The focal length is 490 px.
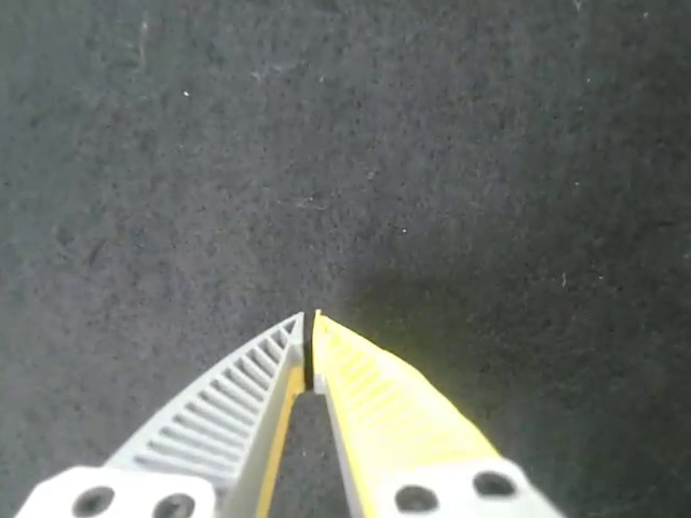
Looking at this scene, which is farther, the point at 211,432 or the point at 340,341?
the point at 340,341

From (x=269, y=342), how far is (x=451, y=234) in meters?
0.060

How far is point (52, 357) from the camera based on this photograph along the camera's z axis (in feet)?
0.489

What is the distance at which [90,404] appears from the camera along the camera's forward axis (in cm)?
14.9

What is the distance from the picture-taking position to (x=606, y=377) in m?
0.136

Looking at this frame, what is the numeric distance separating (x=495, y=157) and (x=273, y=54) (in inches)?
2.65

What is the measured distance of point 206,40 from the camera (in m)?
0.138

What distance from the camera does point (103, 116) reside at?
14.2 centimetres

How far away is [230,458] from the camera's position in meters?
0.080

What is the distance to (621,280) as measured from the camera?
13.4 cm

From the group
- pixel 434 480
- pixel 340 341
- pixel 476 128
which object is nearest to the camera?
pixel 434 480

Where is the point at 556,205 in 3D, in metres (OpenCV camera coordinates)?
(0.060, -0.013, 0.134)

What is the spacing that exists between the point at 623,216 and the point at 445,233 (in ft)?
0.155

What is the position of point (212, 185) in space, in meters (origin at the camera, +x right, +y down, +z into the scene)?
(-0.035, -0.019, 0.141)

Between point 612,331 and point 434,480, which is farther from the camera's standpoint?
point 612,331

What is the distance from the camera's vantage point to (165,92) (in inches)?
5.51

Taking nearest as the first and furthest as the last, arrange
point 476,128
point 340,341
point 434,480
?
point 434,480 < point 340,341 < point 476,128

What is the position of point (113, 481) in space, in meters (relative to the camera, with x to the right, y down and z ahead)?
(-0.031, 0.033, 0.070)

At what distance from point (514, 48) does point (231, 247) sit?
0.311ft

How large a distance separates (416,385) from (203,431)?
41mm

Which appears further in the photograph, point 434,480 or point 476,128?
point 476,128

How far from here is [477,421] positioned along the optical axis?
0.140 m

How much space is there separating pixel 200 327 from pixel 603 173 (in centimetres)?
12.0
